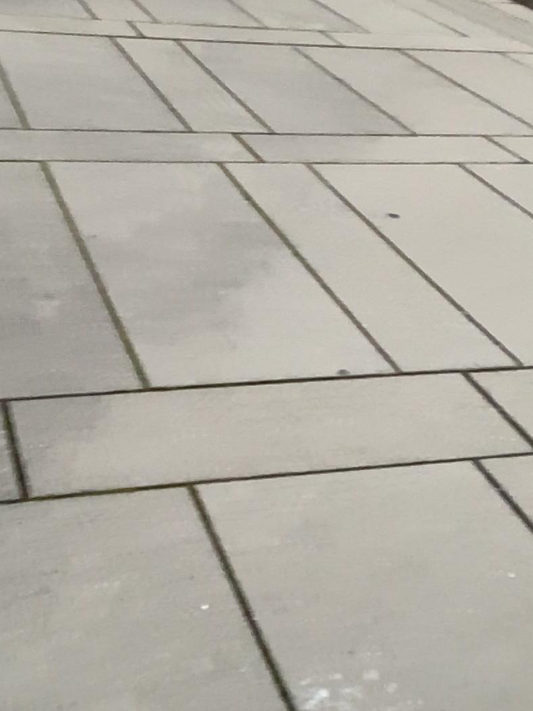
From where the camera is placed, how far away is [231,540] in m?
2.35

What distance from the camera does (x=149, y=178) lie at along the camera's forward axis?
13.5 ft

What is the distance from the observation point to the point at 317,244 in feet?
12.5

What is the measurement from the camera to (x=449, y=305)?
353 centimetres

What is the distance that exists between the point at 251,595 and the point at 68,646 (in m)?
0.39

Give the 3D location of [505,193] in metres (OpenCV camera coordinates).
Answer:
(1.00, -0.68, 4.53)

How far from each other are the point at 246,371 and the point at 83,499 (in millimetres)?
728

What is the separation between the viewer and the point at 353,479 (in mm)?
2619

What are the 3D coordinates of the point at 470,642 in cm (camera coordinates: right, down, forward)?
(39, 55, 219)

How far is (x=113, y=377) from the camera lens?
9.33ft

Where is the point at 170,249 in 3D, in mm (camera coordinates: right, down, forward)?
(-322, -352, 3577)

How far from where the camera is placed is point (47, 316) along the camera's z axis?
306 centimetres

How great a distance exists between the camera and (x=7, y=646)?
198 centimetres

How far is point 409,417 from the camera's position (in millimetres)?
2894
